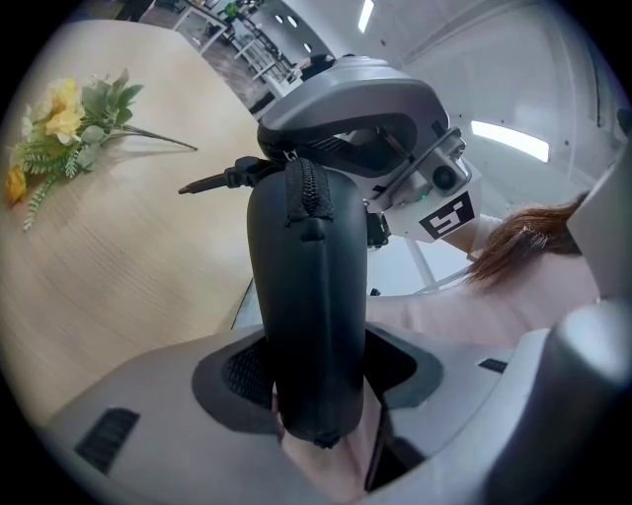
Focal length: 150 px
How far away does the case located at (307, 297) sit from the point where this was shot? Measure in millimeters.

Approximately 64 millimeters.

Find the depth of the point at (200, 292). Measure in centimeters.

Approximately 17.9 centimeters.

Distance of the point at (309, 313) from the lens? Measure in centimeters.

Approximately 6.5 centimeters.

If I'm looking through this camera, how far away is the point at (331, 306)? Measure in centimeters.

Approximately 6.4 centimeters.

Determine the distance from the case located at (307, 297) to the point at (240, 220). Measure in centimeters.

Approximately 28.6 centimeters.

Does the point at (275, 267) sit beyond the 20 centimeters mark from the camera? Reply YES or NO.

NO.

